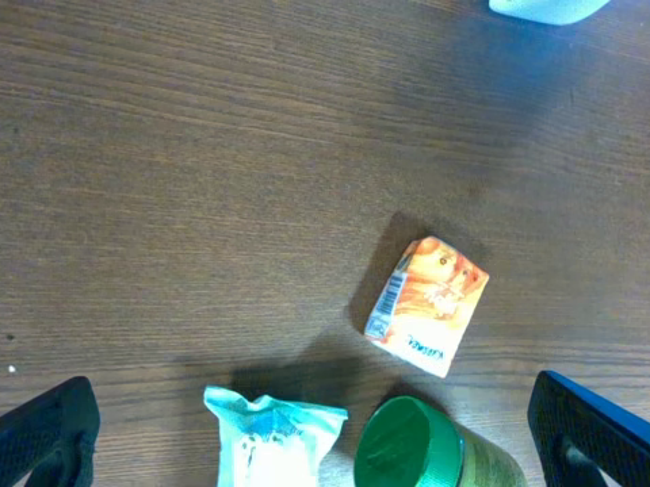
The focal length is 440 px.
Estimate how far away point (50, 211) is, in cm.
23.0
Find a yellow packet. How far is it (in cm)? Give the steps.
Position in the image: (434, 288)
Endpoints: (402, 357), (456, 249)
Size in pixels = √((456 − 402)² + (357 − 249)²) = 121 px
Actual size ≈ 7.7 cm
Depth = focal length × actual size / size in pixels = 440 × 7.7 / 121 = 28.0 cm
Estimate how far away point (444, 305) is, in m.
0.28
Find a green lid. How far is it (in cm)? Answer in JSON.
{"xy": [410, 448], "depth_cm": 24.2}
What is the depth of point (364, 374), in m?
0.29
